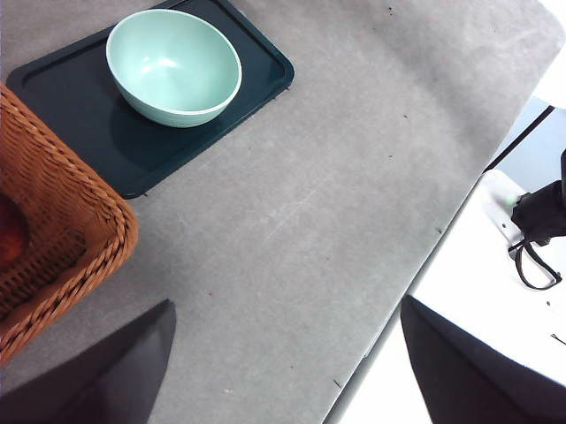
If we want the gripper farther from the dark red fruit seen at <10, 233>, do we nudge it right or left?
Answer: right
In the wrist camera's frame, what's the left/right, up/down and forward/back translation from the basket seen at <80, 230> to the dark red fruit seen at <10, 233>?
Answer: left by 0.9 inches, down by 0.0 inches, back by 2.0 inches
